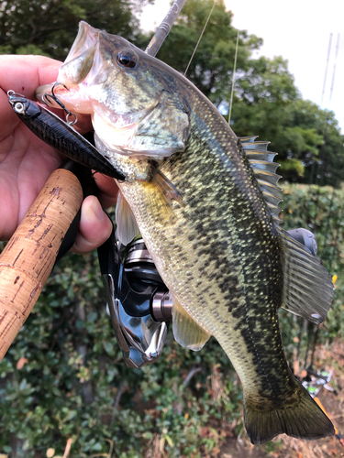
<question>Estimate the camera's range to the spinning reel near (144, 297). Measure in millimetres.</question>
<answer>221 mm.</answer>
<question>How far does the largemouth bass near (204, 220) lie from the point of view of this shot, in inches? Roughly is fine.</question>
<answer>7 in.</answer>
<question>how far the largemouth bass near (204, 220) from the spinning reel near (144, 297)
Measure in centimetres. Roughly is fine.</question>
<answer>7 cm.</answer>
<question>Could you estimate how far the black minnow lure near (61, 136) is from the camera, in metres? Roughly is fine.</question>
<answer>0.15 m.</answer>
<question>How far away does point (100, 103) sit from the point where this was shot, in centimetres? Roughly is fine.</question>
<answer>18 cm.</answer>
